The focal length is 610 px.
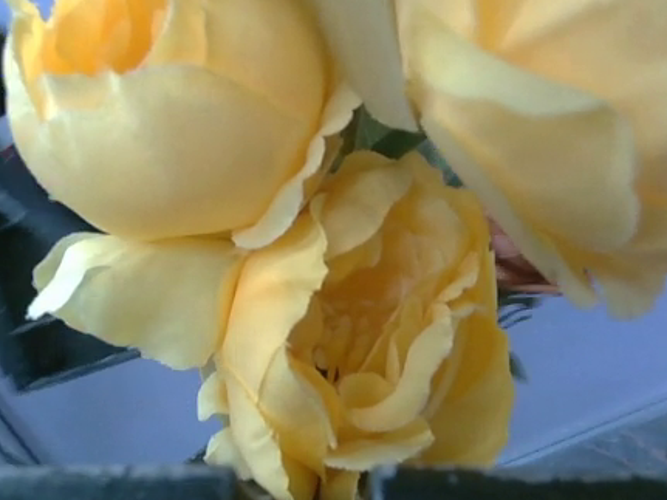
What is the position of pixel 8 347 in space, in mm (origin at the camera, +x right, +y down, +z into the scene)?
(-122, 37, 224)

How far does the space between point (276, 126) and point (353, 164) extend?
1.5 cm

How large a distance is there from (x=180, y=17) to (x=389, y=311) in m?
0.049

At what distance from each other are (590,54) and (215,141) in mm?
43

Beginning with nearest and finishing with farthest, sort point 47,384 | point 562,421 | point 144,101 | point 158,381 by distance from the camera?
point 144,101 → point 47,384 → point 158,381 → point 562,421

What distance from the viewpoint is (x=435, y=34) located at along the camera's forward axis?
66mm

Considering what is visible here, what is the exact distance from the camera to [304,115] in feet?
0.258

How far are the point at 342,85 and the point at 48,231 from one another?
18.2 cm

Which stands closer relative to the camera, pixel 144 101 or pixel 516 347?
pixel 144 101

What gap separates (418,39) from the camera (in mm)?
66

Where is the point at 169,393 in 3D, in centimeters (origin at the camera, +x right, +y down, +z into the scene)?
(-18.0, 15.8, 65.6)

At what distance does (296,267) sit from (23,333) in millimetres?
189

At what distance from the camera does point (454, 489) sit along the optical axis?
33 mm

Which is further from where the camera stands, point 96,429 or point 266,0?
point 96,429

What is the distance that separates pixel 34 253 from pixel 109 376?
446 mm

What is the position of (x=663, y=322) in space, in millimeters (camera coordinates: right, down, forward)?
(388, 86, 704)

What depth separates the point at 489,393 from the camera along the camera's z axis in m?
0.094

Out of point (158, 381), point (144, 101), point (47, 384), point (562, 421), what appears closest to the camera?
point (144, 101)

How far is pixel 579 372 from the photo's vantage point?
0.711 metres

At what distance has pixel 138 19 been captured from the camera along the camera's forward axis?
76 mm

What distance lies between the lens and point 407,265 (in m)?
0.090

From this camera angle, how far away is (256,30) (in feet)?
0.248

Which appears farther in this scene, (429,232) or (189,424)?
(189,424)
